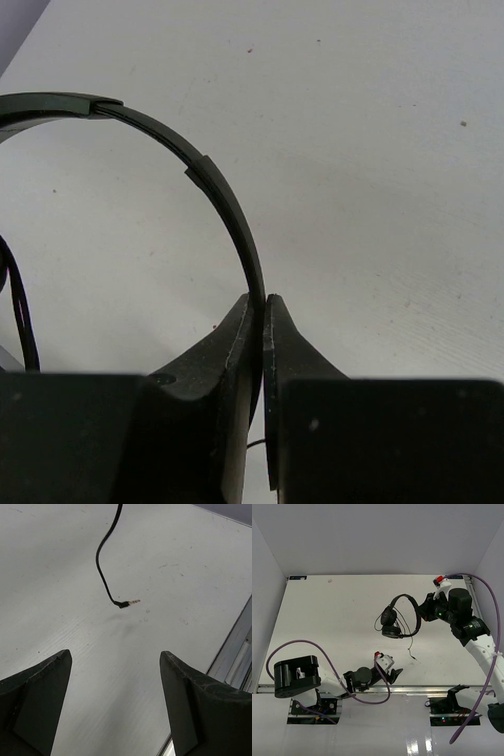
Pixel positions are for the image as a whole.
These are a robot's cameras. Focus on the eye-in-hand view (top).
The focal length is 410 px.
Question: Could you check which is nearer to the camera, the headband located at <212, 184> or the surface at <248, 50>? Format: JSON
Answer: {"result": "headband located at <212, 184>"}

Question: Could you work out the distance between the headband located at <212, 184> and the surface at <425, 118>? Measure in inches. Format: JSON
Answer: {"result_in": 15.1}

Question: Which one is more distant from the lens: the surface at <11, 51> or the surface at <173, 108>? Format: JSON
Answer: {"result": "surface at <11, 51>"}

